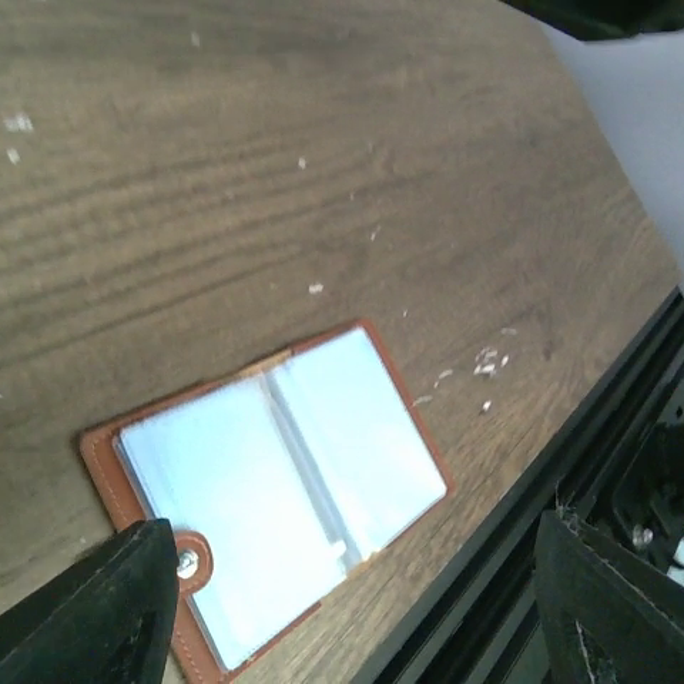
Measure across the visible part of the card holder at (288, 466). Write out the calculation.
Real size ≈ 9.9 cm
Edges: (223, 378), (326, 593)
Size in the image = √((326 - 223)² + (593 - 378)²) = 238 px
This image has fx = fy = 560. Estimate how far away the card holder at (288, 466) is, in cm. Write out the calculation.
Distance = focal length · real size / size in the image = 560 · 9.9 / 238 = 23.3 cm
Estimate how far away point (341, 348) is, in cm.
27.7
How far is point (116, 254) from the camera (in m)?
0.234
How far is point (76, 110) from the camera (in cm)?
24.5
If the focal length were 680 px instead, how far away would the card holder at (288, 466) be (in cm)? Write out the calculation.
Distance = focal length · real size / size in the image = 680 · 9.9 / 238 = 28.3 cm
